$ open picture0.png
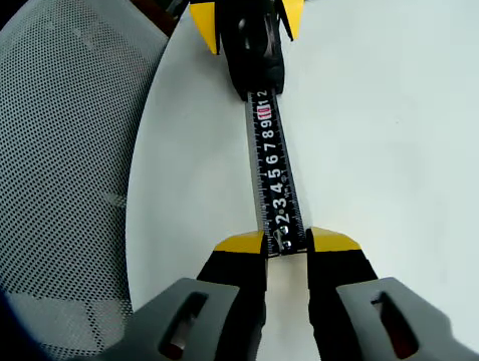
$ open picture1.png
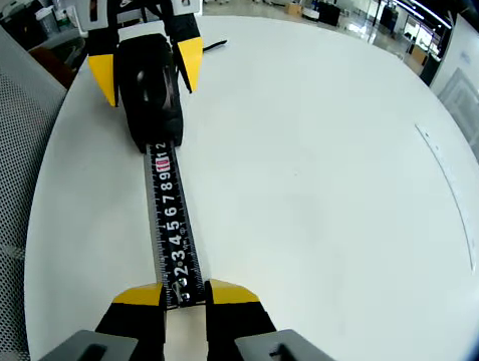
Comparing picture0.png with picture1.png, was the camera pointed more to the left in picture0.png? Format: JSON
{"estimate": "yes"}
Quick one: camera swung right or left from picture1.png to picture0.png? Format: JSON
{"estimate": "left"}
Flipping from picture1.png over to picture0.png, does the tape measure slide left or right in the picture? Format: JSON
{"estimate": "right"}
